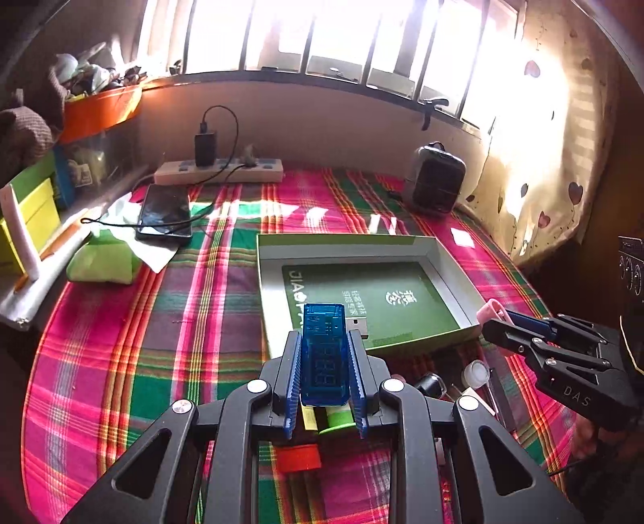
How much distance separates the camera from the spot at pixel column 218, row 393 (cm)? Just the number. 16.3
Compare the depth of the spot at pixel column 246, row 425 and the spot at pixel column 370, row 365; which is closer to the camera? spot at pixel column 246, row 425
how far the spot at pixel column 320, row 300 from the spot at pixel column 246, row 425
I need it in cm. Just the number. 19.1
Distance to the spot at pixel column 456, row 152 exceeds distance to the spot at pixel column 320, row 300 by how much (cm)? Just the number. 31.6
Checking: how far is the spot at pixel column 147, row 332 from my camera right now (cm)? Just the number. 18.3
